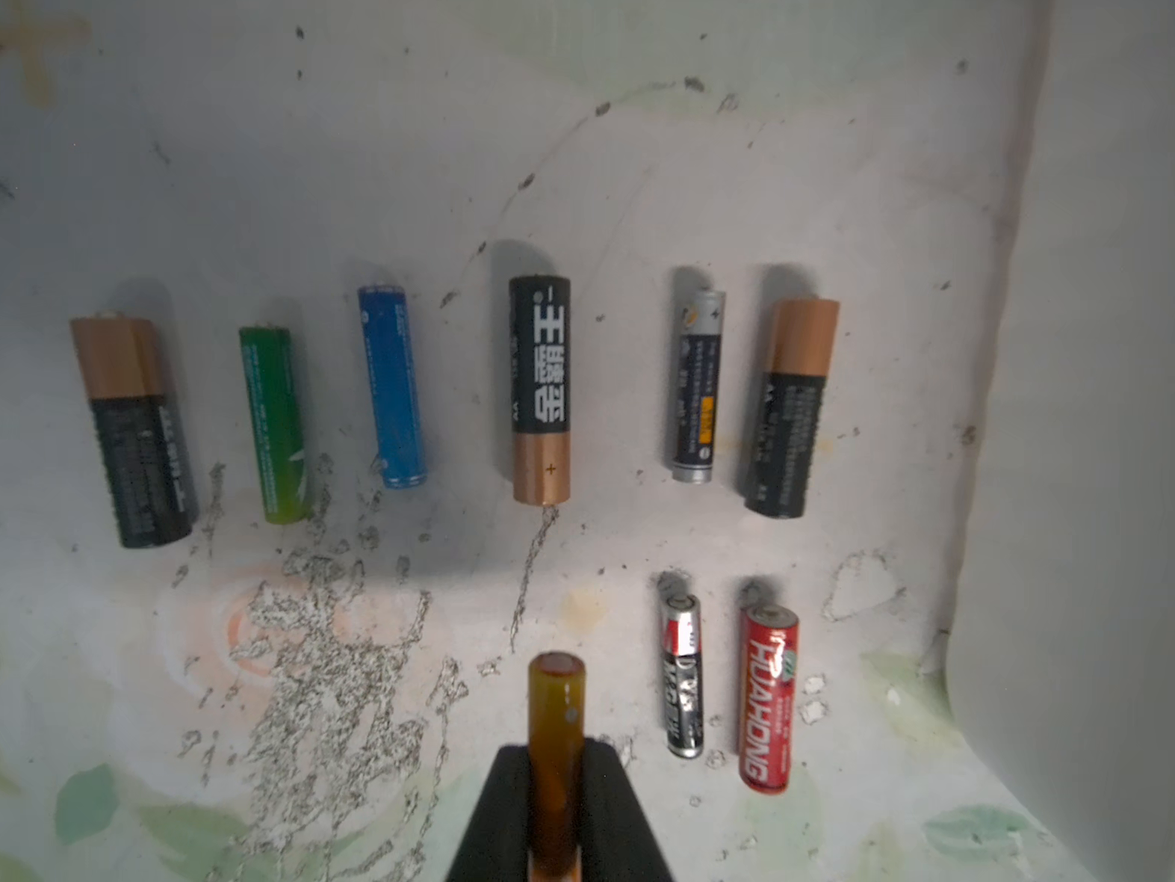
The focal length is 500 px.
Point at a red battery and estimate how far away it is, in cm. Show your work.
Location: (772, 625)
Opposite edges: (764, 792), (771, 605)
Span in the image = sqrt((771 - 764)^2 + (792 - 605)^2) = 187 px
Real span: about 5.0 cm
Distance from the camera = focal length * real span / span in the image = 500 * 5.0 / 187 = 13.4 cm
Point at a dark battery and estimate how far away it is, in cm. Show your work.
Location: (682, 659)
Opposite edges: (680, 593), (684, 757)
Span in the image = sqrt((684 - 680)^2 + (757 - 593)^2) = 164 px
Real span: about 4.4 cm
Distance from the camera = focal length * real span / span in the image = 500 * 4.4 / 164 = 13.4 cm
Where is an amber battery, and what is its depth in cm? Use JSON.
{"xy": [806, 319], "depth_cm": 11.5}
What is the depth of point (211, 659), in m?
0.136
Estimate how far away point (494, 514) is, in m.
0.132
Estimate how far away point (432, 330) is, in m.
0.122
